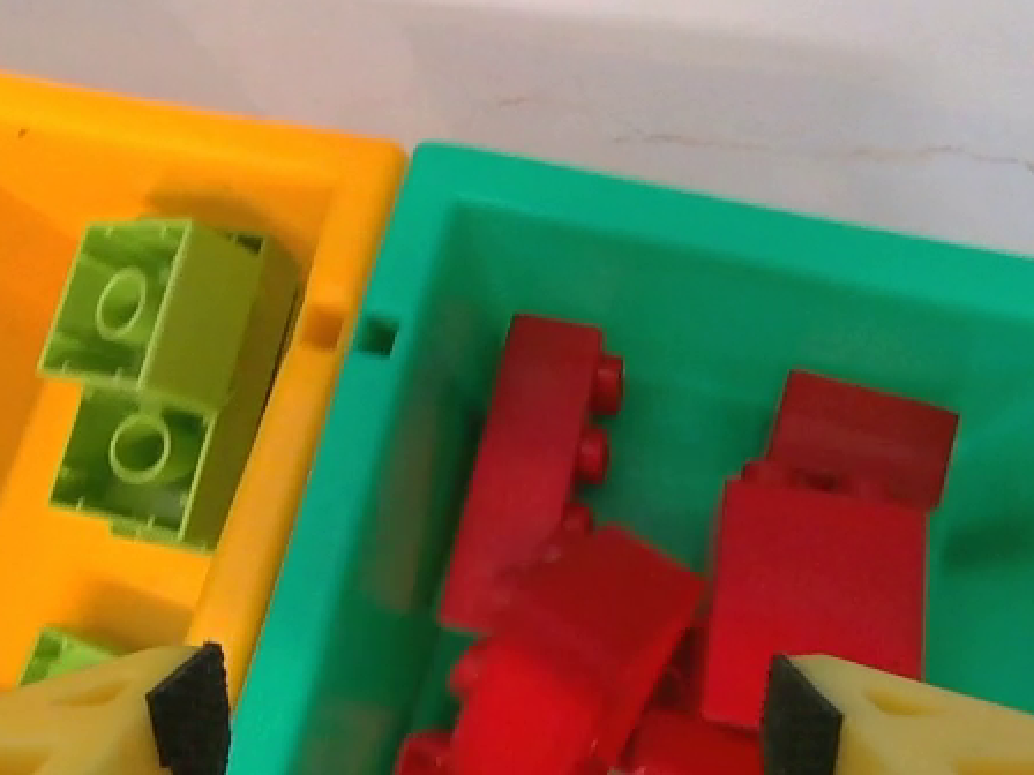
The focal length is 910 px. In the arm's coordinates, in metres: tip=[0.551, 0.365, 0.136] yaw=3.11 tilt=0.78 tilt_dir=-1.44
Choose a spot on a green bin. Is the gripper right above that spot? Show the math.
Green bin: pixel (672, 266)
Where the gripper would land: (543, 681)
Gap right in the image ≈ 0.023 m
Gap up in the image ≈ 0.064 m
Image right, in the arm's axes = (cos(yaw), sin(yaw)) = (cos(3.11), sin(3.11)) = (-1.000, 0.032)
Image up, in the arm's axes = (-sin(yaw), cos(yaw)) = (-0.032, -1.000)
Move = gap right × image right + gap up × image up = 0.023 × (-1.000, 0.032) + 0.064 × (-0.032, -1.000) = (-0.025, -0.063) m
Target = tip + move = (0.551, 0.365) + (-0.025, -0.063) = (0.526, 0.302) m
Distance to move = √((-0.025)² + (-0.063)²) = 0.068 m
Lined up (within 0.02 m)? 0.068 ≥ 0.02, so no
